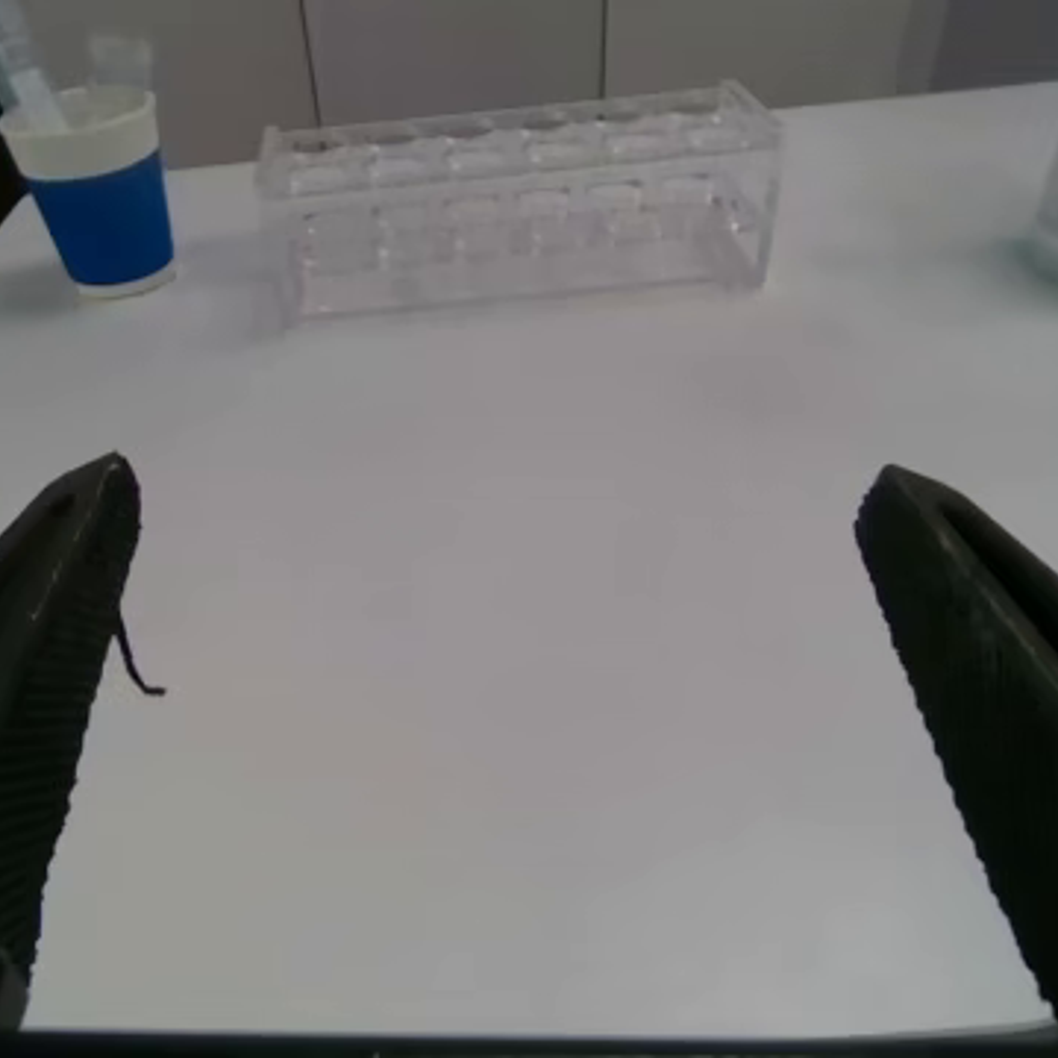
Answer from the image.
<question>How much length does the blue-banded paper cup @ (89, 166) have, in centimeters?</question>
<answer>10</answer>
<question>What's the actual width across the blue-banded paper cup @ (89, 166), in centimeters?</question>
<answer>6</answer>
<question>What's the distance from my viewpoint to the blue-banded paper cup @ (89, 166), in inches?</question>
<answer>18</answer>
